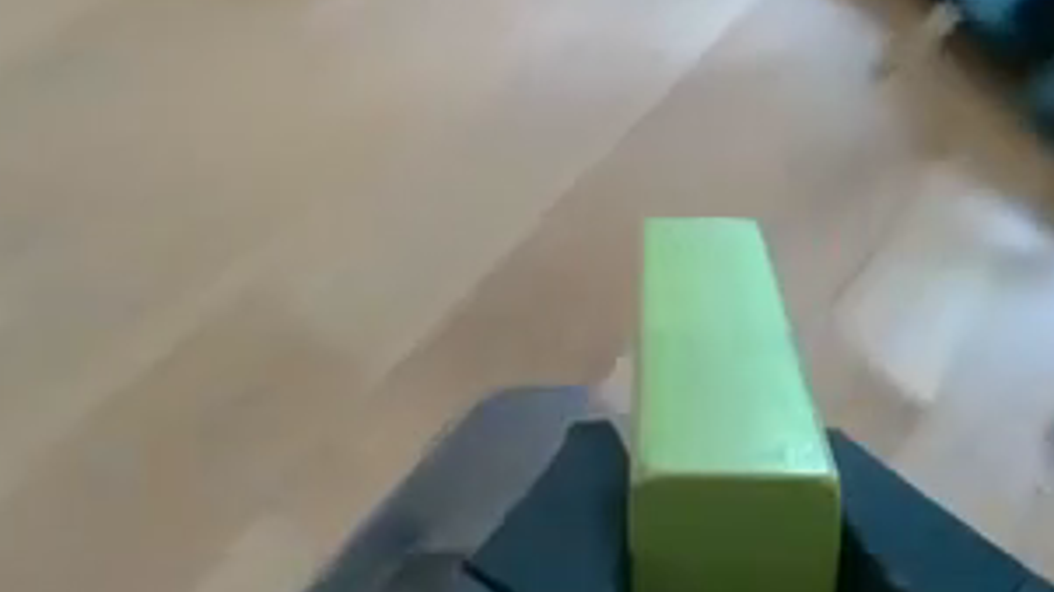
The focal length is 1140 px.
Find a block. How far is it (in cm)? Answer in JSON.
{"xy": [733, 495], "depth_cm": 8.0}
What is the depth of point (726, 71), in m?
0.447
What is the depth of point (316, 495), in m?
0.303
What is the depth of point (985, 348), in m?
0.427
